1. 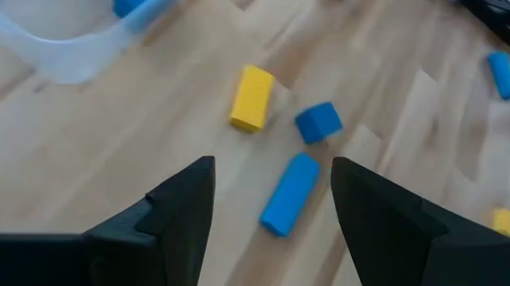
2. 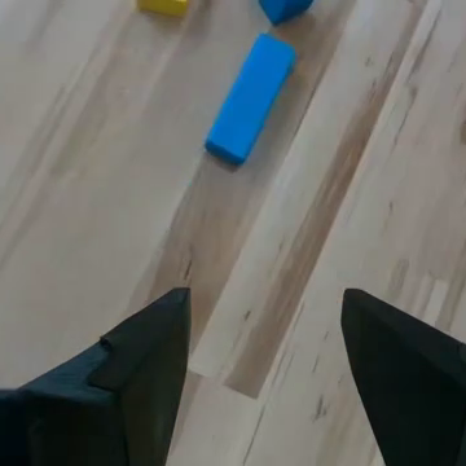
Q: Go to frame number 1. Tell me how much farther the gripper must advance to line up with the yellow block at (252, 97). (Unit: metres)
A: About 0.197 meters
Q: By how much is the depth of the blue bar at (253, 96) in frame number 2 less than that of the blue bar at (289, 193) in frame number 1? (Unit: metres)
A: 0.049 meters
